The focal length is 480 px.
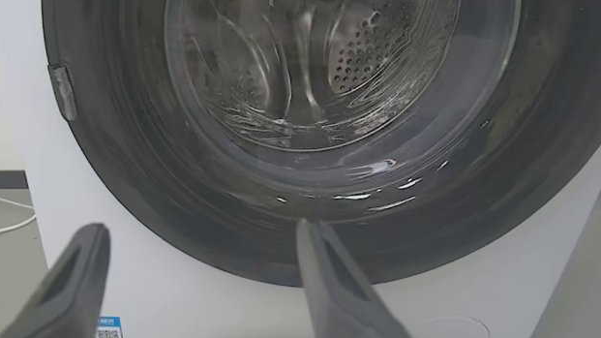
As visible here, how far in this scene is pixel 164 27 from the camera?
0.415 m

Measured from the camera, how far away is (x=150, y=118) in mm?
424

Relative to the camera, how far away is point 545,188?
1.567ft

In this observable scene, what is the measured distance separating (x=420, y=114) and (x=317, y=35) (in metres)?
0.136

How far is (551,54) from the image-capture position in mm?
437

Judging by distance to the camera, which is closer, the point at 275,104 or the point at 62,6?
the point at 62,6

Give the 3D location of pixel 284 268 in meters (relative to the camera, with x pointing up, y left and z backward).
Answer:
(-0.104, 0.018, -0.494)

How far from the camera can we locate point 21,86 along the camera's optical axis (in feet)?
1.348

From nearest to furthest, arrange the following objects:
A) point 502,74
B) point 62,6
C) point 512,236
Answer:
point 62,6, point 502,74, point 512,236

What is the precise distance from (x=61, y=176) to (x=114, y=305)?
183mm

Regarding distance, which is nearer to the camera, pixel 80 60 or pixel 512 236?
pixel 80 60

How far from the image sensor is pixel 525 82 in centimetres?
45.1

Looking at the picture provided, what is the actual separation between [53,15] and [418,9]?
1.052 ft

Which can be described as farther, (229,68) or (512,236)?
(512,236)

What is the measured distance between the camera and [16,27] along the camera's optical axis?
1.270 ft

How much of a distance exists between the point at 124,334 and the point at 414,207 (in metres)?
0.386

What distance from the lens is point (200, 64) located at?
455 millimetres

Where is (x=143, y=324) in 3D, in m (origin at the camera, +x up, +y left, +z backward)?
(-0.197, 0.198, -0.568)

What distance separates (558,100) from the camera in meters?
0.448

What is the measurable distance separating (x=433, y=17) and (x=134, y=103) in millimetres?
286

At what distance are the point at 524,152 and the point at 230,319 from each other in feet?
1.210

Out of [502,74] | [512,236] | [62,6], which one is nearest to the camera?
[62,6]

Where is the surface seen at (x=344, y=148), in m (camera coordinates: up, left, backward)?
(0.022, -0.045, -0.528)
